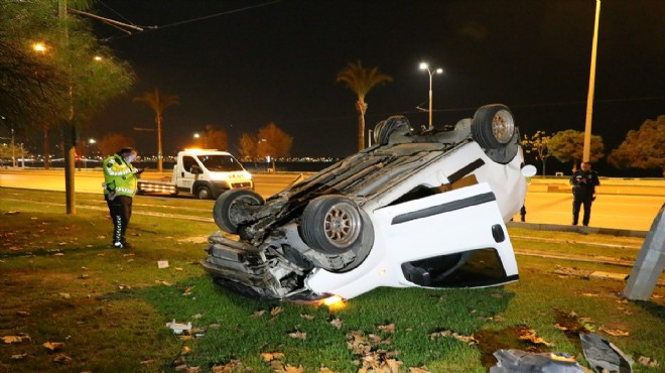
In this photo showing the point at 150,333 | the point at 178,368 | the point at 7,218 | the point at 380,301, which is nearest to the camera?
the point at 178,368

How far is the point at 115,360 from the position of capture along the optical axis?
149 inches

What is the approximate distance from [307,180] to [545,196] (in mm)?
17616

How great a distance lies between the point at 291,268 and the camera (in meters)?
4.37

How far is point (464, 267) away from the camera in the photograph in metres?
5.37

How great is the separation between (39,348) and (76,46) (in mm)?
7372

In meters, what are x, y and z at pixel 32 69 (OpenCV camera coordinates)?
(-4.06, -1.59, 6.86)

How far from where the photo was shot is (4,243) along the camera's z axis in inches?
321

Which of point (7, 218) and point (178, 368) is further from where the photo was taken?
point (7, 218)

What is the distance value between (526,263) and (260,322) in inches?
173

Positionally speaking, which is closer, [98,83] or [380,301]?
[380,301]

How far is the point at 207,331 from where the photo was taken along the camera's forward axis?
4.39m

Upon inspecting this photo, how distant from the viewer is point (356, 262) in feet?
14.1

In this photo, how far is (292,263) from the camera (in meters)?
4.39

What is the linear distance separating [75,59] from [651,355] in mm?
9951

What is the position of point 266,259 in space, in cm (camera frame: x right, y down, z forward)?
(-57, 63, 440)

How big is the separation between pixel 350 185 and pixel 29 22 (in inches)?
226

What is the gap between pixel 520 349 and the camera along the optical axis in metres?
4.05

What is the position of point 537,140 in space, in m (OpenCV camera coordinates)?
(22.39, -5.01, 55.31)

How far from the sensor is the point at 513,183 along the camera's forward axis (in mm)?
5312

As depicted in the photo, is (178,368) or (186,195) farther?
(186,195)

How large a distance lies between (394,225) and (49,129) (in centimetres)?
751

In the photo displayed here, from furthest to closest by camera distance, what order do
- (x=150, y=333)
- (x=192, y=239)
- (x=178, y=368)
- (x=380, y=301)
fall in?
1. (x=192, y=239)
2. (x=380, y=301)
3. (x=150, y=333)
4. (x=178, y=368)
